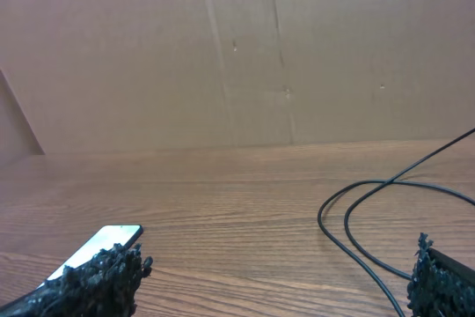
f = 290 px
How far apart are the fingertips and the phone (m)? Round it. Digits only. -> 0.41
